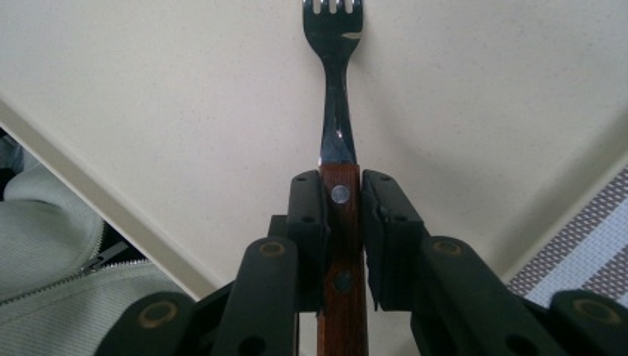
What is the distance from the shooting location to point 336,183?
0.318 feet

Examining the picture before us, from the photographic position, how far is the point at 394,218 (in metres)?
0.07

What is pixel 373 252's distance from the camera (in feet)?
0.27

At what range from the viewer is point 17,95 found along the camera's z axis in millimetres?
200

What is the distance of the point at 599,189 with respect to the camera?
0.11 meters

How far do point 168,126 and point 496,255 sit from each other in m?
0.17

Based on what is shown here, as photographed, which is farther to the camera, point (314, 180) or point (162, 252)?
point (162, 252)

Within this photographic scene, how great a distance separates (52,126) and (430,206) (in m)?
0.22

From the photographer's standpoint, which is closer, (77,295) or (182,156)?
(182,156)

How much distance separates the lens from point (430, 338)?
0.07m

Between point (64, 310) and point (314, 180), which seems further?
point (64, 310)

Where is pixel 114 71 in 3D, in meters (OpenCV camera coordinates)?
(-0.109, -0.058, 0.175)

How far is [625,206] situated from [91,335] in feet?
0.95

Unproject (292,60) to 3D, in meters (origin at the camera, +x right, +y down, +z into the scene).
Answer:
(-0.009, -0.053, 0.145)

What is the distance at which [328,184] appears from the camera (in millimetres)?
97

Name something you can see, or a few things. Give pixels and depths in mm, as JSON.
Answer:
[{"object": "handle", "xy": [338, 245], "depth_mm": 94}]

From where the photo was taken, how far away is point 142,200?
0.18 meters

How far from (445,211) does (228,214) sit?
0.341 feet
